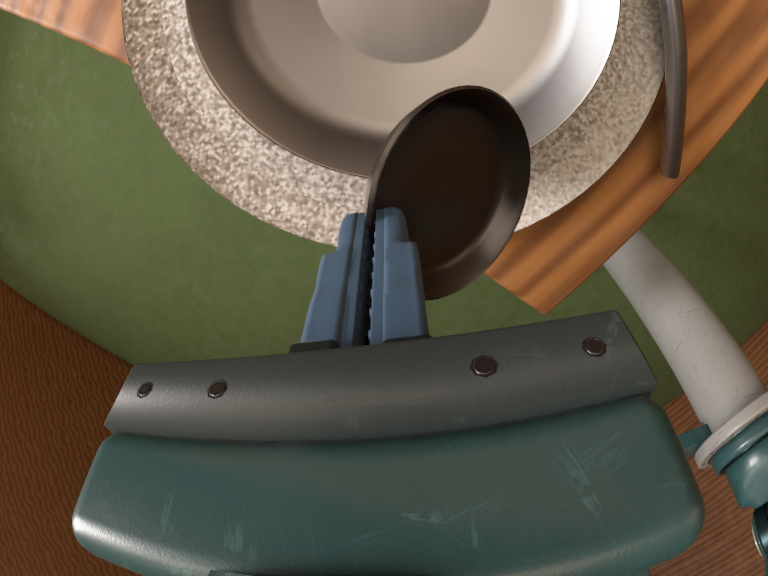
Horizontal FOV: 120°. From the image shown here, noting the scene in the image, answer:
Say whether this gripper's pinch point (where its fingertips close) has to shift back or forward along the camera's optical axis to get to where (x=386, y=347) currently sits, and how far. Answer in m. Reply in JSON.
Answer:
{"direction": "back", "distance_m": 0.084}

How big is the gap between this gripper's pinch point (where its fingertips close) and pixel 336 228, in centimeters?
16.5

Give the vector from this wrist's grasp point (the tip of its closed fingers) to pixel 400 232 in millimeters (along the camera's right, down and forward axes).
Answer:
(9, 4, -24)

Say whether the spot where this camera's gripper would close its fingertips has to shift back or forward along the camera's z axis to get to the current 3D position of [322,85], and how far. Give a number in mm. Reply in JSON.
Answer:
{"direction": "forward", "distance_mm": 76}

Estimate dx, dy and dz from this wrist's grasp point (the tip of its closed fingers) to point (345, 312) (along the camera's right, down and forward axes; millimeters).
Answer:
(-7, 30, -53)

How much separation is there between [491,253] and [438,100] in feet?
0.314

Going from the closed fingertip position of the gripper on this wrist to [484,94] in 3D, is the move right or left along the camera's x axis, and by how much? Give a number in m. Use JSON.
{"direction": "right", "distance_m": 0.046}

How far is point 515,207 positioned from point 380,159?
3.90 inches

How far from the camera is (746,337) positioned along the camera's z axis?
60.68 inches

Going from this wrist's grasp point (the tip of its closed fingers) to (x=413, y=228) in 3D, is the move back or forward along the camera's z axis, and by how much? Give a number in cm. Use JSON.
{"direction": "forward", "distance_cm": 2.1}

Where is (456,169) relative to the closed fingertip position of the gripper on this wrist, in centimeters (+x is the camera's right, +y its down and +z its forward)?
(3.9, -3.4, 1.9)

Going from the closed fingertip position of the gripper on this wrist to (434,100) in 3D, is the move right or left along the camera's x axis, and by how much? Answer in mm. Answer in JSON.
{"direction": "right", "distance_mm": 22}

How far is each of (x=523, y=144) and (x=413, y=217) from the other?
7.0 centimetres

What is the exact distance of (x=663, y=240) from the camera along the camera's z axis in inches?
45.24

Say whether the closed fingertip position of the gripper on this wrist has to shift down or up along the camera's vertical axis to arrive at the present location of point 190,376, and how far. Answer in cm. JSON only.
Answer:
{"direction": "down", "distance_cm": 4.2}

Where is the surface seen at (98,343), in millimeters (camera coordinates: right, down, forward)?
(-1548, 301, 1554)

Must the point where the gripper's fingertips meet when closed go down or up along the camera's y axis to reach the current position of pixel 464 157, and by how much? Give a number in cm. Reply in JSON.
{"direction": "up", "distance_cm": 4.0}

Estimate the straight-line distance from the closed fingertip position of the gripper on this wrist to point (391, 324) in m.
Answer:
0.070

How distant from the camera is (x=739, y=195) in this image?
0.988 m

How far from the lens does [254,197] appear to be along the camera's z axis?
0.949ft
